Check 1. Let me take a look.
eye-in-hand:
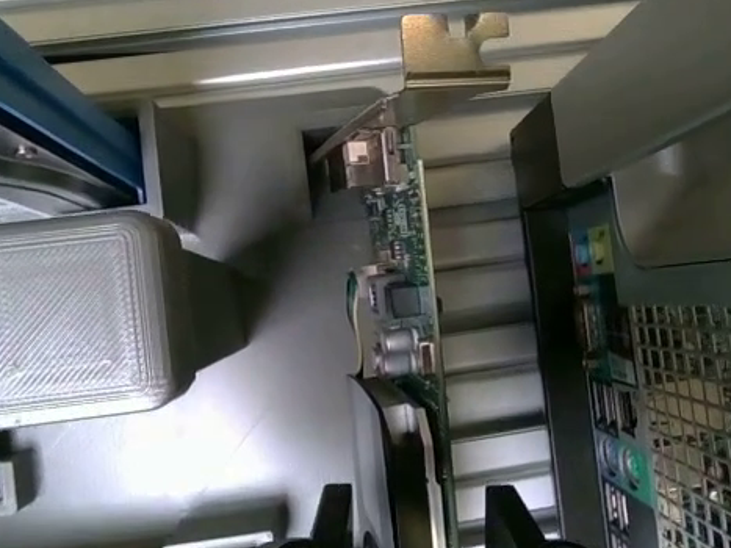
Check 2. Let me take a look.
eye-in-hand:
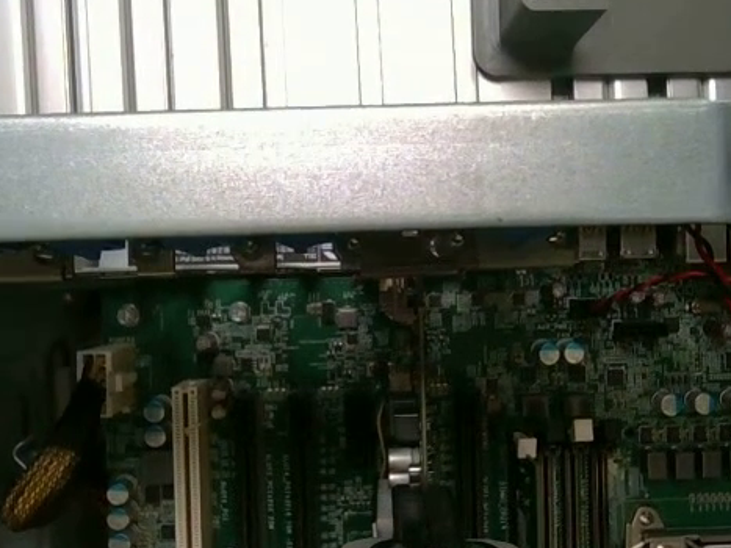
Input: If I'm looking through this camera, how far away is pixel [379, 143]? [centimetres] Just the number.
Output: 8.1
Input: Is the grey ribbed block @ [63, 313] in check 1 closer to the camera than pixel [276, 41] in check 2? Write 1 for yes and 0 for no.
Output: 1
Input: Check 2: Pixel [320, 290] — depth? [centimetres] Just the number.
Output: 23.3
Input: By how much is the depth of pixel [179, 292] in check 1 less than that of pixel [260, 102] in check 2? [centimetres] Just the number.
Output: 15.4
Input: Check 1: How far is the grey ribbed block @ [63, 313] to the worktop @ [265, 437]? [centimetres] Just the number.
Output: 14.9
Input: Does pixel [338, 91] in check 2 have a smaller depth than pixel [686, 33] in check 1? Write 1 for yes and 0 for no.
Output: 0
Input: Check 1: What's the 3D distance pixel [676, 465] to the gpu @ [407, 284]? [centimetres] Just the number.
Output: 8.8
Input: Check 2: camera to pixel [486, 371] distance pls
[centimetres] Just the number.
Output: 23.3
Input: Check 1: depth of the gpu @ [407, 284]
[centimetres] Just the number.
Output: 15.4
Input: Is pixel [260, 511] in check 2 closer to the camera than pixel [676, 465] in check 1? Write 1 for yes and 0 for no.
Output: 0
